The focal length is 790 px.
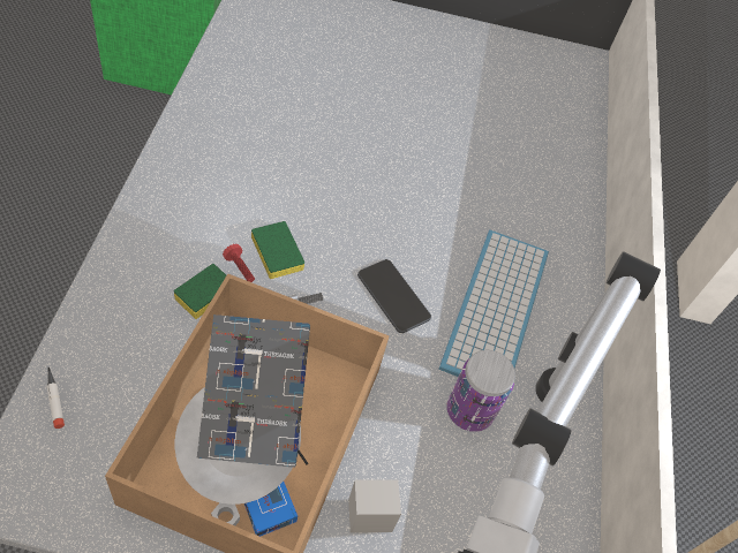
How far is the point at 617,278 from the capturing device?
3.845 ft

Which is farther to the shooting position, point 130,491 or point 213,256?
point 213,256

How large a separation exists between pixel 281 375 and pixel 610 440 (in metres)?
0.586

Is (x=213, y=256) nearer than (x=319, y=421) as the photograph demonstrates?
No

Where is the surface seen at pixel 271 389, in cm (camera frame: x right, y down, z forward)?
(-15.0, 17.4, 120.9)

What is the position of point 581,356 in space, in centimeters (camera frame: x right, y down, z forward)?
(29.3, 11.0, 109.5)

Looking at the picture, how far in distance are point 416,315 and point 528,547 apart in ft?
1.993

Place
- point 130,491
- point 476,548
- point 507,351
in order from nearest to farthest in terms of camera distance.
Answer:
point 476,548, point 130,491, point 507,351

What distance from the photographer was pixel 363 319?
58.76 inches

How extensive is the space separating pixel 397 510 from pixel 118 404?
19.78 inches

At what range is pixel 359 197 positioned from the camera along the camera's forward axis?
1671mm

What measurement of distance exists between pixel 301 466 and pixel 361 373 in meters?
0.206

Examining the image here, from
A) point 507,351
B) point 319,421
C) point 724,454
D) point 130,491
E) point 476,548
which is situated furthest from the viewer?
point 724,454

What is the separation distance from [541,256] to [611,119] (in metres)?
0.484

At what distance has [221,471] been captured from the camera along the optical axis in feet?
4.078

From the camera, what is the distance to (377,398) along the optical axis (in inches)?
55.10

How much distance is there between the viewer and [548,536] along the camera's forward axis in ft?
4.249

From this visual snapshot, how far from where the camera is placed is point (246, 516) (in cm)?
124.2

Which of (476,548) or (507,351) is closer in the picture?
(476,548)

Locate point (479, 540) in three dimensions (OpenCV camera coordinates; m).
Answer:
(0.137, 0.329, 0.987)

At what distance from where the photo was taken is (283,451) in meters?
1.197

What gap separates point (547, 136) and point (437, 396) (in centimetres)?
76.2

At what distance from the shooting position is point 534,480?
100.9cm
